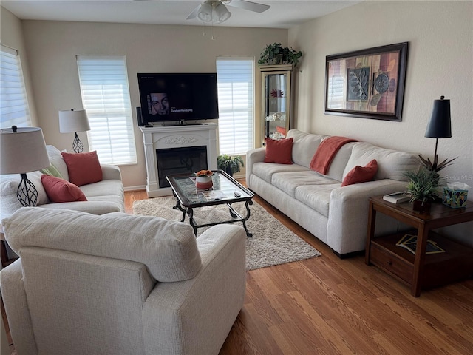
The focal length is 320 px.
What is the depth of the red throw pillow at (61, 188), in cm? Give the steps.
Endpoints: (41, 175), (87, 200)
Actual span: about 43.5 cm
Apparent span = sqrt((87 - 41)^2 + (200 - 175)^2) = 52 px
Depth = focal length * actual span / apparent span = 320 * 43.5 / 52 = 267.7 cm
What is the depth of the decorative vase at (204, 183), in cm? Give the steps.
Endpoints: (195, 183), (212, 183)
Actual span: about 18.8 cm
Apparent span = 212 - 195 = 17 px
Depth = focal length * actual span / apparent span = 320 * 18.8 / 17 = 353.9 cm
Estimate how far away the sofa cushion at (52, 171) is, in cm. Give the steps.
Endpoints: (40, 171), (62, 176)
Actual span: about 22.3 cm
Apparent span = sqrt((62 - 40)^2 + (176 - 171)^2) = 23 px
Depth = focal length * actual span / apparent span = 320 * 22.3 / 23 = 310.3 cm
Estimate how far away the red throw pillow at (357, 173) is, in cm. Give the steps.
Endpoints: (342, 181), (378, 168)
Actual span: about 36.1 cm
Apparent span = sqrt((378 - 342)^2 + (181 - 168)^2) = 38 px
Depth = focal length * actual span / apparent span = 320 * 36.1 / 38 = 304.0 cm
